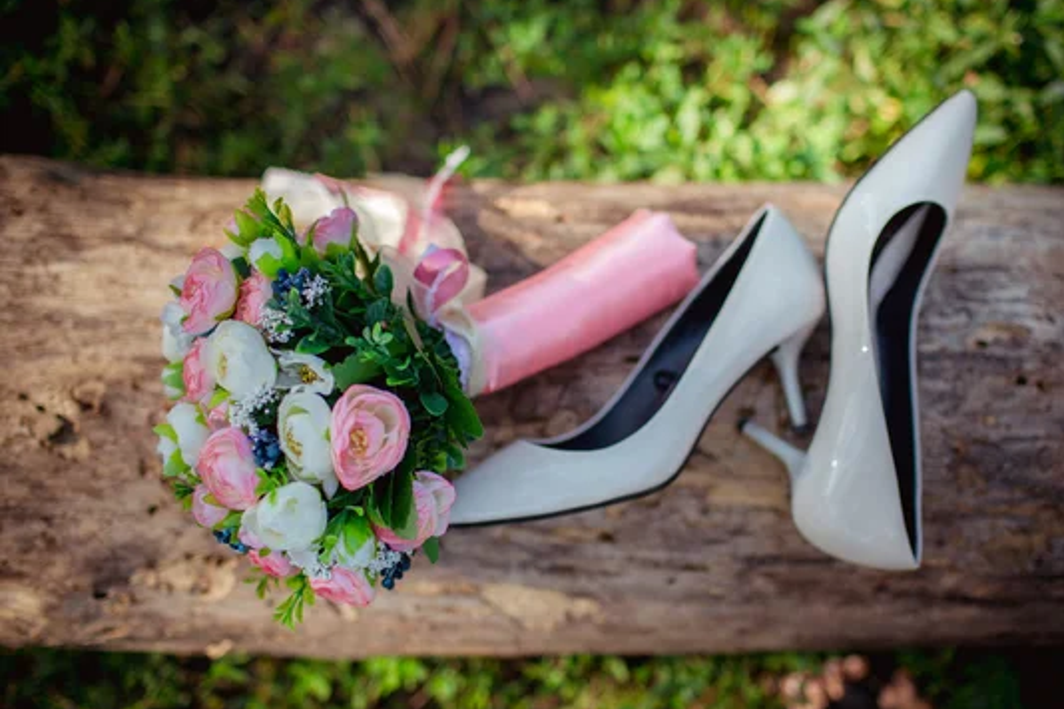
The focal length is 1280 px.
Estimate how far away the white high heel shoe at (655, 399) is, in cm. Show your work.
Edge pixels: (452, 525), (791, 223)
Real size across the view ≈ 20.9 cm
Size in pixels = √((791 − 452)² + (525 − 223)²) = 454 px
Depth = focal length × real size / size in pixels = 1280 × 20.9 / 454 = 58.9 cm
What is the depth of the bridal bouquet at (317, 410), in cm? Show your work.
Edge pixels: (278, 198), (281, 624)
Real size across the view ≈ 16.5 cm
Size in pixels = √((281 − 278)² + (624 − 198)²) = 426 px
Depth = focal length × real size / size in pixels = 1280 × 16.5 / 426 = 49.6 cm
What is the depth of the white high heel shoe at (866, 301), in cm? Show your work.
Edge pixels: (962, 91), (902, 571)
Real size across the view ≈ 22.3 cm
Size in pixels = √((962 − 902)² + (571 − 91)²) = 484 px
Depth = focal length × real size / size in pixels = 1280 × 22.3 / 484 = 59.0 cm
